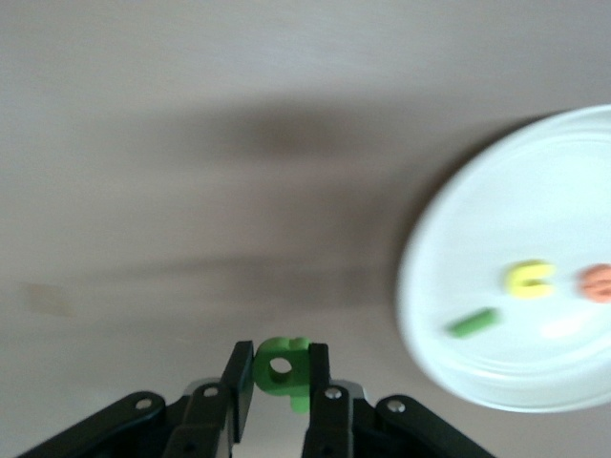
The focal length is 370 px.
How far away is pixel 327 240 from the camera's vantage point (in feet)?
0.761

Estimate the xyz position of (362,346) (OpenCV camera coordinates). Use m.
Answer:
(0.038, 0.082, 0.260)

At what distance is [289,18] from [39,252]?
0.689ft

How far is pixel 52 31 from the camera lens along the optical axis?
19.1 centimetres

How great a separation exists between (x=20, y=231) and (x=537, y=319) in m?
0.340

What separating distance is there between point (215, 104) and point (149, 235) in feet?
0.301

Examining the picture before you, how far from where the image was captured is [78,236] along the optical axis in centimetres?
23.2

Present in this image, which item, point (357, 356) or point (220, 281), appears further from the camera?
point (357, 356)

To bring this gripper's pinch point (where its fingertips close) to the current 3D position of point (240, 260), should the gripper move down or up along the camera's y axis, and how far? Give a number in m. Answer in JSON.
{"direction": "up", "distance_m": 0.040}

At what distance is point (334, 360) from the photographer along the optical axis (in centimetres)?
26.5

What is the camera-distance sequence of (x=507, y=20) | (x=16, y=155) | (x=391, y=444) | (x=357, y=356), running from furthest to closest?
(x=357, y=356) > (x=16, y=155) > (x=507, y=20) > (x=391, y=444)

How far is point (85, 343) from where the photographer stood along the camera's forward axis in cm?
26.1

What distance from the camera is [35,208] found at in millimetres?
225

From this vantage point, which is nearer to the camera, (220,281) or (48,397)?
(220,281)

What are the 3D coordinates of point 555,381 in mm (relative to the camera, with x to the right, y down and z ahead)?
(171, 104, 252)

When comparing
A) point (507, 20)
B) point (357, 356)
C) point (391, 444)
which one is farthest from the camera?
point (357, 356)

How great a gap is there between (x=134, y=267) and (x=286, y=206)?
0.109 metres

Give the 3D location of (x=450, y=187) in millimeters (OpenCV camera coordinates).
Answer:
(76, -23, 198)

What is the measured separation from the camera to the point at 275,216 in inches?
8.92

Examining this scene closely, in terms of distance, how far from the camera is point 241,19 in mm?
189

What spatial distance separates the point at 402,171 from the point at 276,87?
0.281 feet

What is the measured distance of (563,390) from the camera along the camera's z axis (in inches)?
9.86

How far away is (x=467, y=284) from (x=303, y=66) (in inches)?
6.54

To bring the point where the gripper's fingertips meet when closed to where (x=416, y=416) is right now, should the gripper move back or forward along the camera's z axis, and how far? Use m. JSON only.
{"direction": "back", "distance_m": 0.060}

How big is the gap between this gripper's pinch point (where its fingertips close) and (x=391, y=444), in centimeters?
7.0

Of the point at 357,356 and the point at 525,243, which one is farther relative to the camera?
the point at 357,356

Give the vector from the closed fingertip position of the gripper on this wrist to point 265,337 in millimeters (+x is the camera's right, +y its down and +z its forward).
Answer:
(-19, 15, 95)
